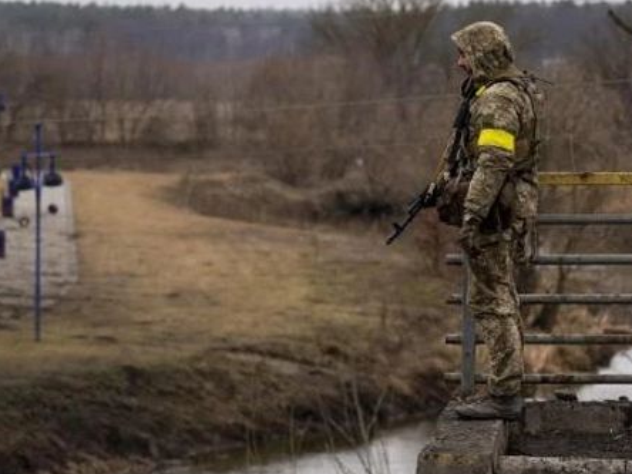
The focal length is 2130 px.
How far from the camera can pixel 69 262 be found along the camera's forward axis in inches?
2128

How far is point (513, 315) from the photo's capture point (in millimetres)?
10722

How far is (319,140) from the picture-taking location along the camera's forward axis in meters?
78.7

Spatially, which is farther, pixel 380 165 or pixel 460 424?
pixel 380 165

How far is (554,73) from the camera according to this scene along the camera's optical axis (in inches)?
1902

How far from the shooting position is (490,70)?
10534 mm

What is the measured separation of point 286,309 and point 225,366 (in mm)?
7700

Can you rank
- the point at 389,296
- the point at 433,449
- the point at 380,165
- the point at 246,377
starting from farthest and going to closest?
1. the point at 380,165
2. the point at 389,296
3. the point at 246,377
4. the point at 433,449

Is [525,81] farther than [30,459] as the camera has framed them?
No

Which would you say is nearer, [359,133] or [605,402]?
[605,402]

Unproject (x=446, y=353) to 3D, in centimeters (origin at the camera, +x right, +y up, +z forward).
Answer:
(260, -233, 4270)

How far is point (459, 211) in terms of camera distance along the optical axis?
1076cm

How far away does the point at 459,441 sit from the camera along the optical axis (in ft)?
33.6

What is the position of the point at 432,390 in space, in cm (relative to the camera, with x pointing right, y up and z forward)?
(220, -292, 4053)

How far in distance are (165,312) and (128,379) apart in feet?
27.7

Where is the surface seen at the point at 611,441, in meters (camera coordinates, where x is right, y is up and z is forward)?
(1.56, -1.09, 11.34)

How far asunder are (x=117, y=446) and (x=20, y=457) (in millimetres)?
2241

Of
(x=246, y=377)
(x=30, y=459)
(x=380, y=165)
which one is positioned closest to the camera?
(x=30, y=459)

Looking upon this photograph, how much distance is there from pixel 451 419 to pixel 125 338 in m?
30.2

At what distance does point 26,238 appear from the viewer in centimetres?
5908

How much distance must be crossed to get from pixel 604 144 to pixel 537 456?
28.0m

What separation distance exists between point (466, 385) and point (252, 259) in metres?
45.3

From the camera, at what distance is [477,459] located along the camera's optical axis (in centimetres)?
985
